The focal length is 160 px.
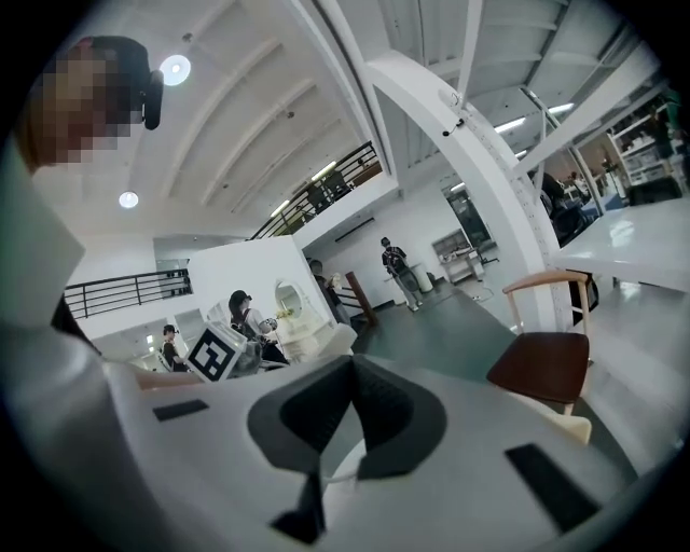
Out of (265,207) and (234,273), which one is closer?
(234,273)

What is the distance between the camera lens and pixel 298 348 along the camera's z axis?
1.801m

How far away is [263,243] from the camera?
7.558 feet

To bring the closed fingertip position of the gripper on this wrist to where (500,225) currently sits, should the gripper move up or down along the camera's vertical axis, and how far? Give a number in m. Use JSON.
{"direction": "up", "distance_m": 0.284}

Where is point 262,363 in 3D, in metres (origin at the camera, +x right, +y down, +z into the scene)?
(-0.147, 0.150, 0.224)

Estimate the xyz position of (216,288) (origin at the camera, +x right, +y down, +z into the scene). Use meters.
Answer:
(-2.847, 0.340, 2.785)

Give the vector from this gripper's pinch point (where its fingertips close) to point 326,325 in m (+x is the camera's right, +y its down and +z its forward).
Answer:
(-0.329, 0.619, 1.877)

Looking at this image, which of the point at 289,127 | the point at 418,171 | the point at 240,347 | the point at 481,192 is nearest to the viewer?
the point at 240,347

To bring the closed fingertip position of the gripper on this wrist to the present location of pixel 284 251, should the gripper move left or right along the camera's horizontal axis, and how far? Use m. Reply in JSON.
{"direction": "left", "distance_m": 0.975}

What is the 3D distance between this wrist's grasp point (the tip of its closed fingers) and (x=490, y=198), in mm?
931

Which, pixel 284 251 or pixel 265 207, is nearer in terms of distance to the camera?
pixel 284 251

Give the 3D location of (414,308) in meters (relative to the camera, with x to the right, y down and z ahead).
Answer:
(1.253, 0.745, 3.123)

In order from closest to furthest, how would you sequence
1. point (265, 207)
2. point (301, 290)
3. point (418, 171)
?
point (301, 290) → point (418, 171) → point (265, 207)

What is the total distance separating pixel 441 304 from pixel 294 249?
8.751 feet

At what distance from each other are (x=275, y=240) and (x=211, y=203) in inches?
205.94

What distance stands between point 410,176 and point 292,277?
3.046 metres

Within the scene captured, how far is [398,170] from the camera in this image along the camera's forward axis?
2.456 metres

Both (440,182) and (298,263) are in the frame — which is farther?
(440,182)

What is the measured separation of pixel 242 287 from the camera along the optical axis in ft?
8.287

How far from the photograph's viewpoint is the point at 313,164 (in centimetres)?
571.1

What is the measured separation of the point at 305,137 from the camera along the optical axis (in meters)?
4.417

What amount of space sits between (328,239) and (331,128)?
398.2 cm

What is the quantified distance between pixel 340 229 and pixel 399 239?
1.606 meters

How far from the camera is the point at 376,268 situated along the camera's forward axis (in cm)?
439.7

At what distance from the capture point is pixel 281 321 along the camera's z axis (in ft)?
7.480

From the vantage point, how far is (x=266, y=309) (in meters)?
2.398

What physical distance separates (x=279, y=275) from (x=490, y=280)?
4091 millimetres
